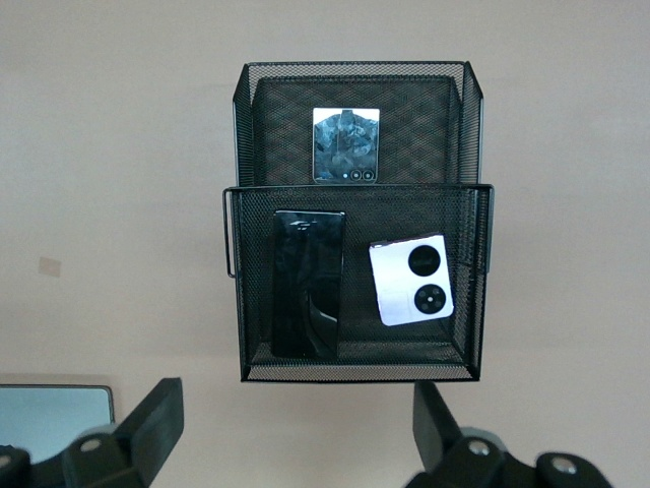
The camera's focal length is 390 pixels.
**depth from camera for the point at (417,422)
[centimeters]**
about 14 centimeters

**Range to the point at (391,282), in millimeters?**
about 393 millimeters

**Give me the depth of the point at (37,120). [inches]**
about 20 inches

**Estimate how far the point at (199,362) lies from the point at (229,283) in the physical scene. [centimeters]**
about 13 centimeters

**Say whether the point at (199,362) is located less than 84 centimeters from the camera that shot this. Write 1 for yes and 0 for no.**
1

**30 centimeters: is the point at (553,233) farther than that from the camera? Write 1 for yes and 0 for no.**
1

